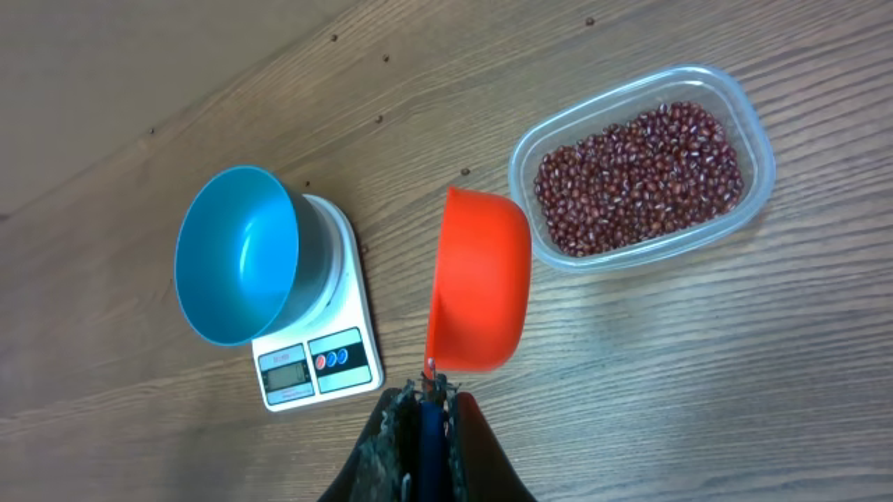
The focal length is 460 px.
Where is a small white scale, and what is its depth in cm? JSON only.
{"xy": [317, 363], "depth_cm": 45.9}
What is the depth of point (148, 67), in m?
0.570
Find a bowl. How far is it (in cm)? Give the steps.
Location: (692, 82)
Edge pixels: (610, 90), (673, 256)
Span in pixels = √((673 − 610)² + (256 − 90)²) = 178 px
True span ≈ 12.0 cm
Depth = focal length × true span / span in pixels = 460 × 12.0 / 178 = 31.0 cm
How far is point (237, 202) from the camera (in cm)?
46.8
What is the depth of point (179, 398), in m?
0.574
